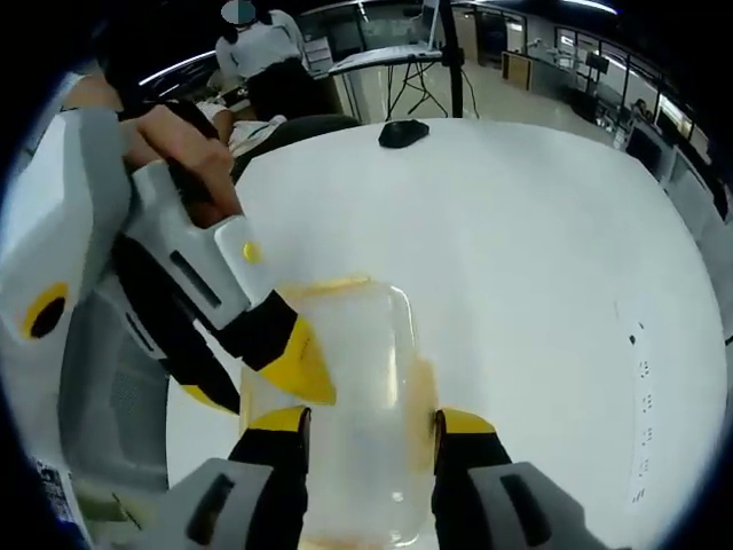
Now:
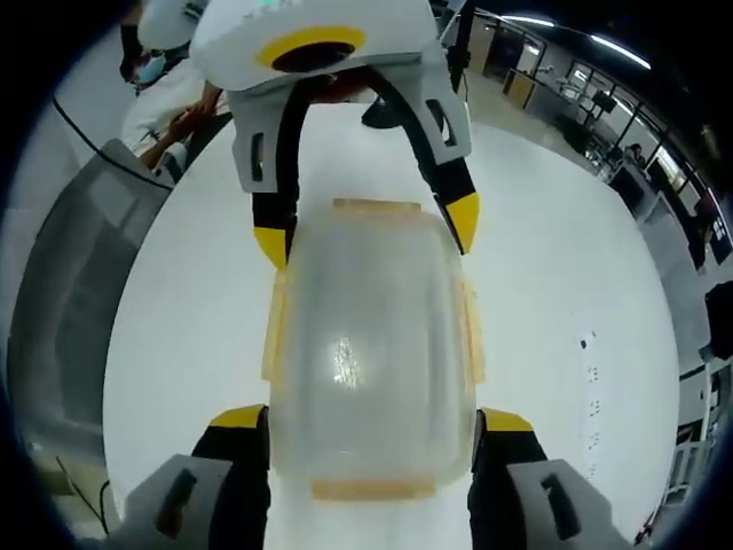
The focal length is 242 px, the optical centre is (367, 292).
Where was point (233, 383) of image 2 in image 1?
hidden
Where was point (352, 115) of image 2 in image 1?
[367, 138]
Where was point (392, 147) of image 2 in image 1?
[414, 166]
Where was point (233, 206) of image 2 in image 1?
[271, 254]
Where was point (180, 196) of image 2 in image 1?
hidden
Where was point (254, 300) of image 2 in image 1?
hidden
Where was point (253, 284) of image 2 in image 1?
hidden
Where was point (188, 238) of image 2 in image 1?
hidden
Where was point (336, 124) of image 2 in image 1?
[354, 152]
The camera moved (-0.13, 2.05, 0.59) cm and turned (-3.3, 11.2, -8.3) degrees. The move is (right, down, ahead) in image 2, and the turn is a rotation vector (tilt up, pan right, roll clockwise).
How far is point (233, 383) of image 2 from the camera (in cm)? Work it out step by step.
In image 1: hidden, so can't triangulate
Estimated depth ~ 17.3 cm
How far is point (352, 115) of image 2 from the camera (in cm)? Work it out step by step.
In image 1: (367, 138)
Lens distortion: too large to triangulate
Estimated depth ~ 37.1 cm
